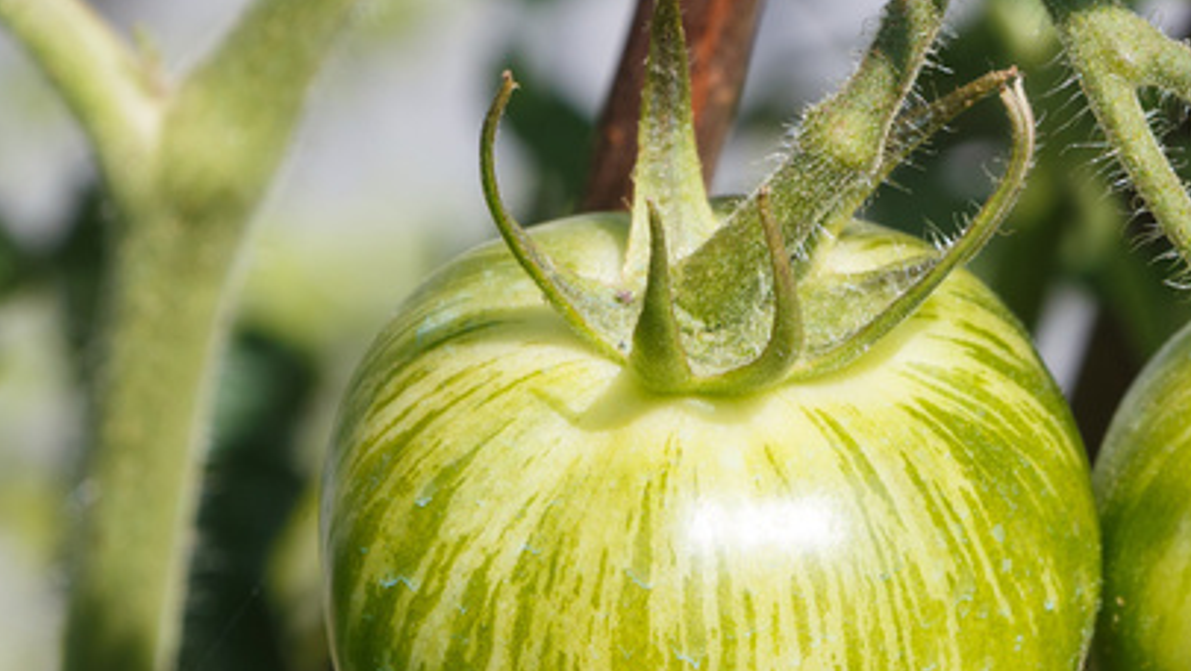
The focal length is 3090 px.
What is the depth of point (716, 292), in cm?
26.1
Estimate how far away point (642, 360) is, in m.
0.254
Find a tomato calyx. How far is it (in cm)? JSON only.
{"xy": [745, 248], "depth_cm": 25.7}
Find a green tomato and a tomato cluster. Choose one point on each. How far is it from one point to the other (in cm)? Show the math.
Green tomato: at (701, 587), depth ≈ 24.9 cm
Tomato cluster: at (960, 578), depth ≈ 25.7 cm
Gap across the image ≈ 2.1 cm
Depth gap = 25.7 − 24.9 = 0.8 cm
Distance = √(gap across the image² + depth gap²) = √(2.1² + 0.8²) = 2.2 cm
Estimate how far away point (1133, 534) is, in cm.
28.3
